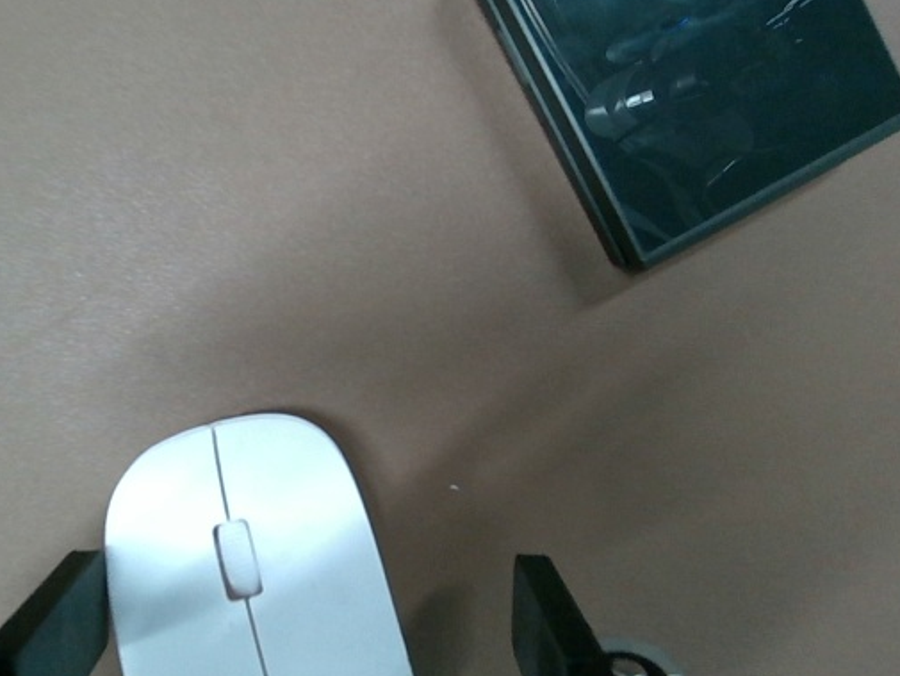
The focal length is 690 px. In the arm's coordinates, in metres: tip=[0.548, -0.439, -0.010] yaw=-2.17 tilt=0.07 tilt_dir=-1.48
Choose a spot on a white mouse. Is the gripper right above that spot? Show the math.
White mouse: pixel (255, 618)
Going straight down, the gripper lands at: (311, 570)
Gap right in the image ≈ -0.011 m
Gap up in the image ≈ -0.002 m
Image right, in the arm's axes = (cos(yaw), sin(yaw)) = (cos(-2.17), sin(-2.17)) = (-0.564, -0.826)
Image up, in the arm's axes = (-sin(yaw), cos(yaw)) = (0.826, -0.564)
Move = gap right × image right + gap up × image up = -0.011 × (-0.564, -0.826) + (-0.002) × (0.826, -0.564) = (0.005, 0.010) m
New position = tip + move = (0.548, -0.439) + (0.005, 0.010) = (0.553, -0.429) m
Distance to move = √(0.005² + 0.010²) = 0.011 m
Lined up (within 0.02 m)? 0.011 < 0.02, so yes
